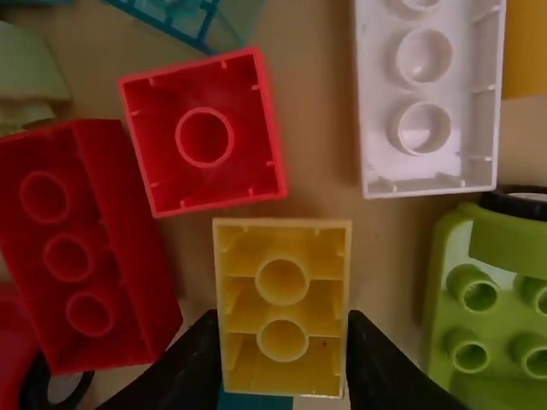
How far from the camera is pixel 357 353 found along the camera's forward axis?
0.078 meters

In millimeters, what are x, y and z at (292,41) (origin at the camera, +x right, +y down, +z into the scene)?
(3, -44, 88)

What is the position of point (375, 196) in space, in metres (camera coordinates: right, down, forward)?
(0.024, -0.003, 0.084)

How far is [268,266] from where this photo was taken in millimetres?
84

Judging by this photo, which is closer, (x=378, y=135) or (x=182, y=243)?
(x=378, y=135)

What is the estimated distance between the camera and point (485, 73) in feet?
0.248

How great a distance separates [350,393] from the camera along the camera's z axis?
8.7 cm

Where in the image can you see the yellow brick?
(282, 307)

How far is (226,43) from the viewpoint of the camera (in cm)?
8.9

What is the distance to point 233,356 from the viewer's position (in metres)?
0.087

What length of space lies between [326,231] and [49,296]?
0.075 meters

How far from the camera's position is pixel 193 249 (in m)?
0.105

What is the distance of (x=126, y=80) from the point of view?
0.071 metres

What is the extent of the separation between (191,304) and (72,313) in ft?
0.115

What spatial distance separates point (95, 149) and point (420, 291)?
3.94 inches

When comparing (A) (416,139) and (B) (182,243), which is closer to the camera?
(A) (416,139)

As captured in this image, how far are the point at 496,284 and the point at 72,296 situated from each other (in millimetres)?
105
